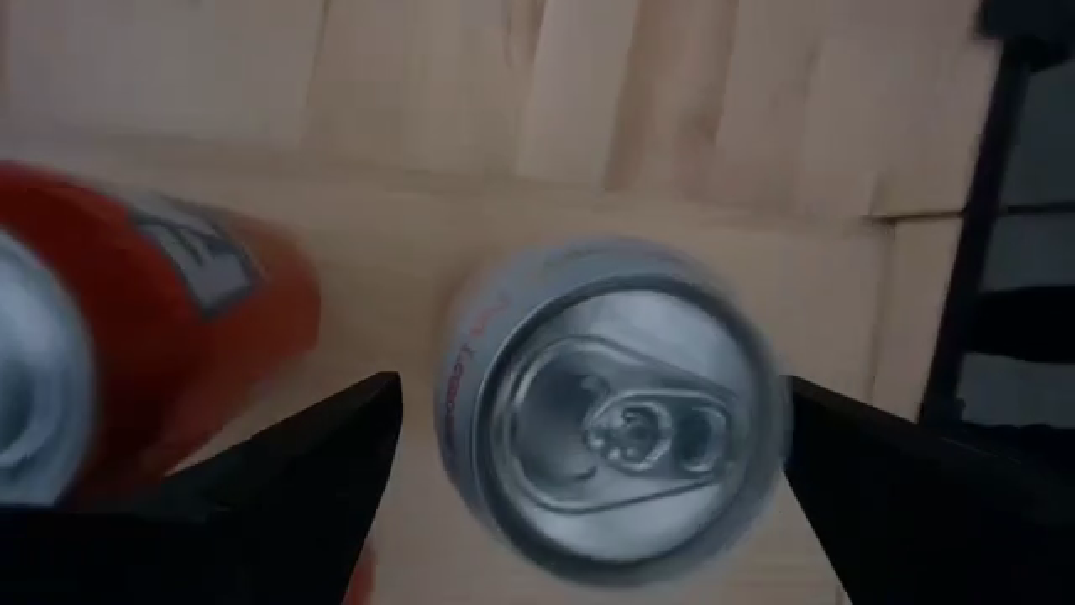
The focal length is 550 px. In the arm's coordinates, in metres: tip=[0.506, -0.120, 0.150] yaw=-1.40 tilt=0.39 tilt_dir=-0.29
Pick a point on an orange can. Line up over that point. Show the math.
Orange can: at (162, 301)
Where the gripper would land: (591, 402)
Gap right in the image ~ -0.076 m
Gap up in the image ~ 0.020 m
Image right, in the arm's axes = (cos(yaw), sin(yaw)) = (cos(-1.40), sin(-1.40)) = (0.170, -0.985)
Image up, in the arm's axes = (-sin(yaw), cos(yaw)) = (0.985, 0.170)
Move = gap right * image right + gap up * image up = -0.076 * (0.170, -0.985) + 0.020 * (0.985, 0.170) = (0.007, 0.078) m
Goal = tip + move = (0.506, -0.120) + (0.007, 0.078) = (0.513, -0.042) m
Length of the move = sqrt(0.007**2 + 0.078**2) = 0.078 m
Lined up to begin with (within 0.02 m)? 0.078 >= 0.02, so no
